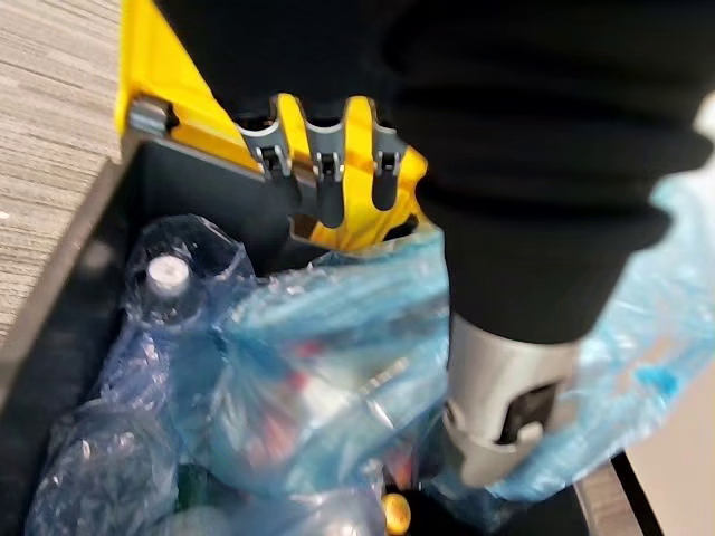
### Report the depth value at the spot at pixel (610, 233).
Approximately 0.080 m

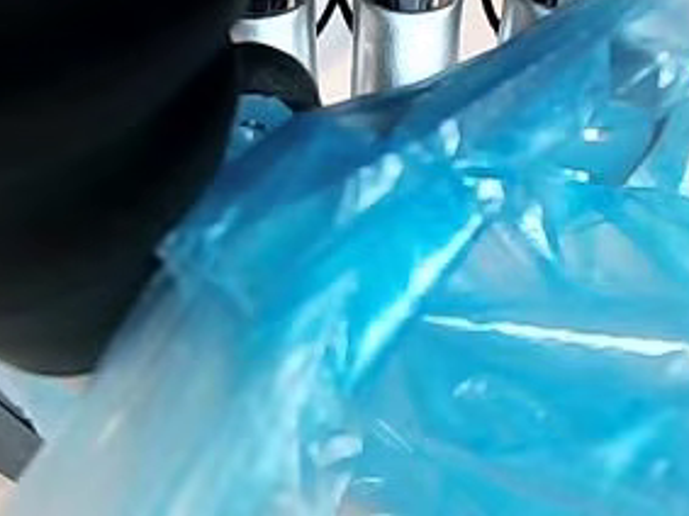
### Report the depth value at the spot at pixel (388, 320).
Approximately 0.116 m

